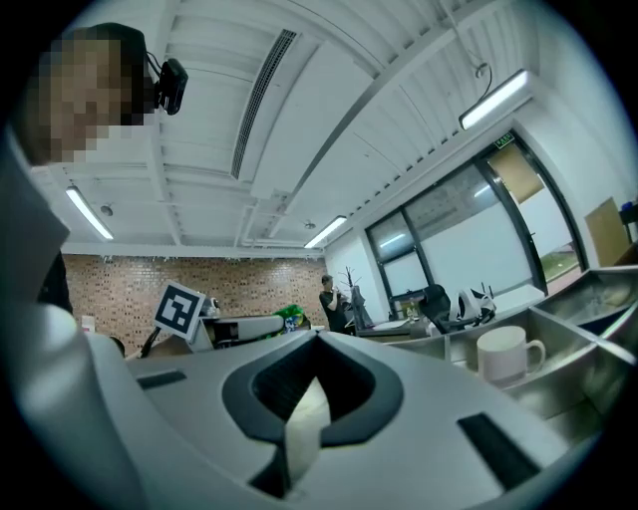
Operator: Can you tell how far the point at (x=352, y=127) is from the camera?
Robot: 49.9 in from the camera.
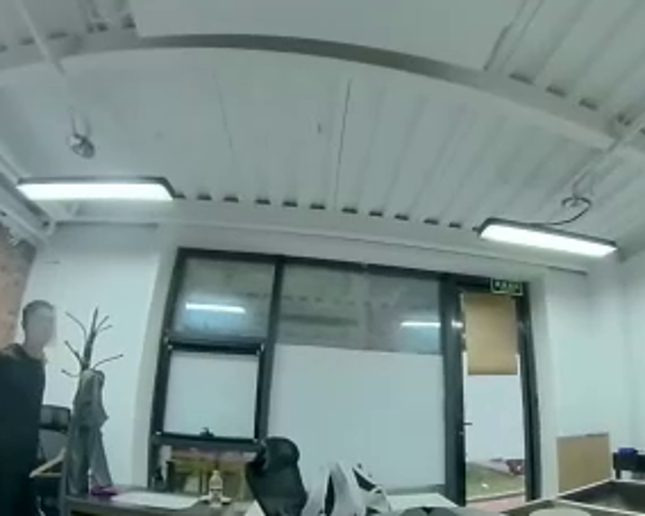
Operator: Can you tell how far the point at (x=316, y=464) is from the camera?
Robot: 106.3 in from the camera.
